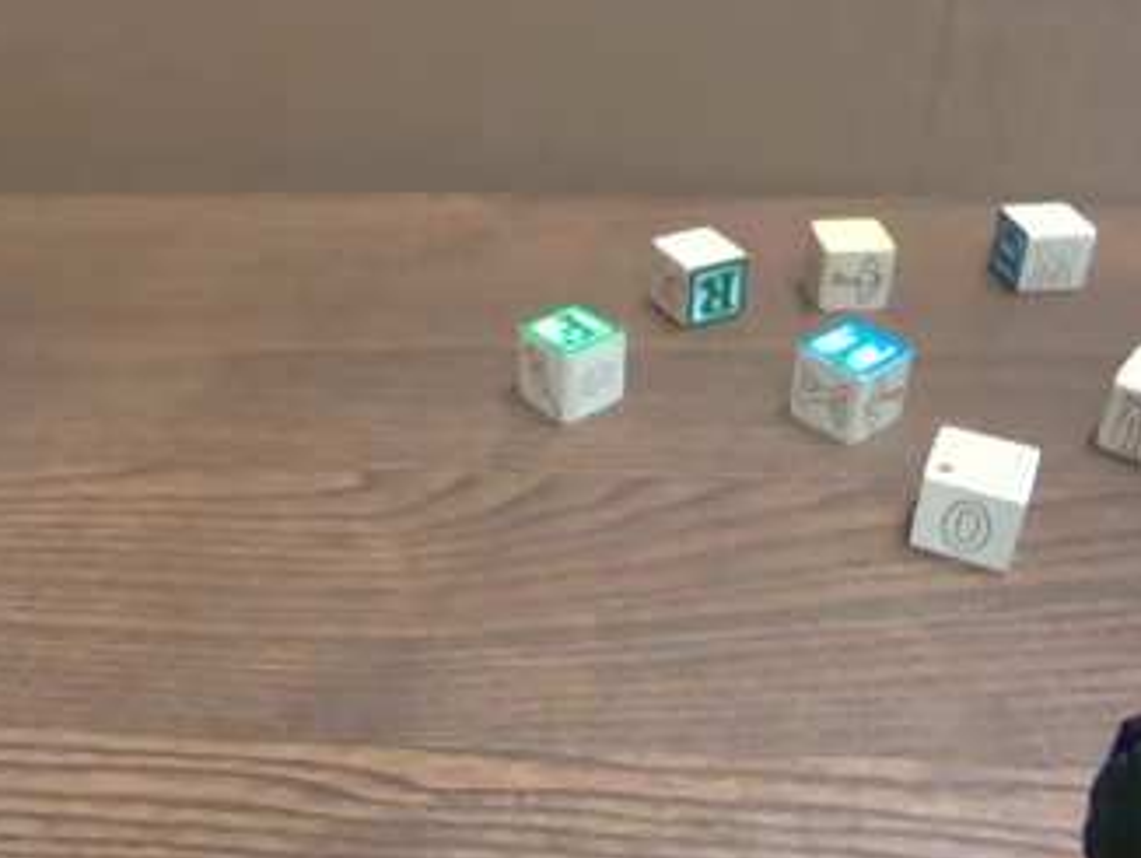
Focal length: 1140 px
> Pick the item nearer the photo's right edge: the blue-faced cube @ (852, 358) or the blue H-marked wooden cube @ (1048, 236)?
the blue H-marked wooden cube
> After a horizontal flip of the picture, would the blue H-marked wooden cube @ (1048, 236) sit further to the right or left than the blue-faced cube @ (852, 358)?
left
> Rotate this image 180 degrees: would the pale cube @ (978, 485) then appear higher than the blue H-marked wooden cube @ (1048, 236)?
yes
